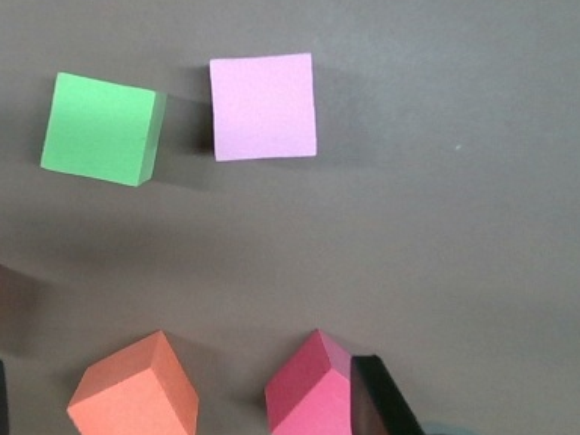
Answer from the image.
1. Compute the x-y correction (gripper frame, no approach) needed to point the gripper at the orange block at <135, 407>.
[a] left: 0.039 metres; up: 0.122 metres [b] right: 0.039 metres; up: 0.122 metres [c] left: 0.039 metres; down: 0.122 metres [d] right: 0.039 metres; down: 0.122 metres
c
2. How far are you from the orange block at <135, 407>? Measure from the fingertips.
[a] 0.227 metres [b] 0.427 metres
a
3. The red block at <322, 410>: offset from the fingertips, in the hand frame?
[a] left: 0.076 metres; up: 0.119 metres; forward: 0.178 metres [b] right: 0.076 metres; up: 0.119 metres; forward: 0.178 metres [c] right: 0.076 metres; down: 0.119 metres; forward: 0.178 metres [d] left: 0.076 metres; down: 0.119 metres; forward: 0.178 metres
c
